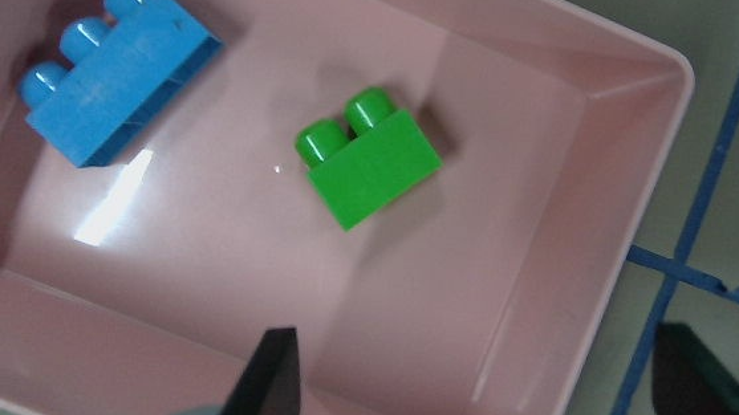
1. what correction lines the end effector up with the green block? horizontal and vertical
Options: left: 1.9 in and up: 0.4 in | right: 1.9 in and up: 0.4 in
left: 1.9 in and up: 0.4 in
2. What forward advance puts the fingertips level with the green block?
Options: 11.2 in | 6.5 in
6.5 in
